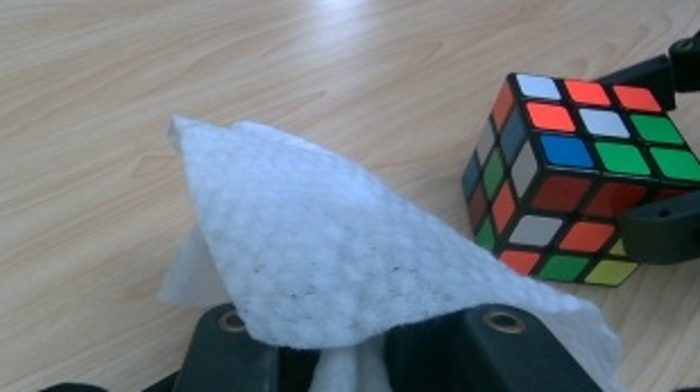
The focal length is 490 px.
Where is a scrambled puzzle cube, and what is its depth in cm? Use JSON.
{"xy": [581, 155], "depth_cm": 15.6}
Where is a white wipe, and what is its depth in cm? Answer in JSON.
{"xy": [334, 263], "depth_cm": 8.6}
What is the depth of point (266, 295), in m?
0.080
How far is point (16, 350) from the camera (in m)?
0.160
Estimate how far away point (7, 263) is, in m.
0.181
